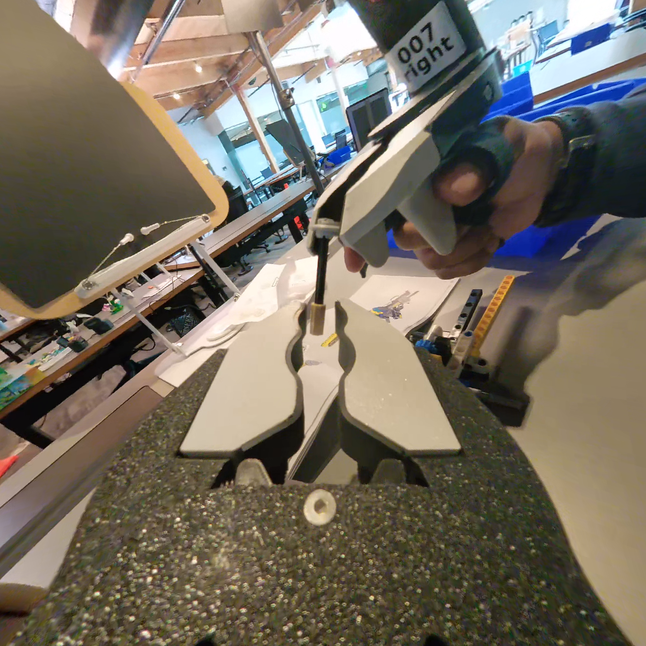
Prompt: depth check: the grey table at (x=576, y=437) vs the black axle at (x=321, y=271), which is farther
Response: I think the grey table.

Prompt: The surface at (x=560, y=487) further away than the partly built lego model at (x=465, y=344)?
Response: no

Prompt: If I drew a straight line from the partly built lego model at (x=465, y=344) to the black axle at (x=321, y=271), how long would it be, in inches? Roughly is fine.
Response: approx 5 in

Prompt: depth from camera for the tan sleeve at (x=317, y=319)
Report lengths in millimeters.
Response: About 133 mm from the camera.

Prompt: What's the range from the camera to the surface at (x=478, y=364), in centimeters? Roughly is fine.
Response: About 18 cm.

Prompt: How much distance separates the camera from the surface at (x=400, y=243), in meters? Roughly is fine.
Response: Looks like 0.19 m.

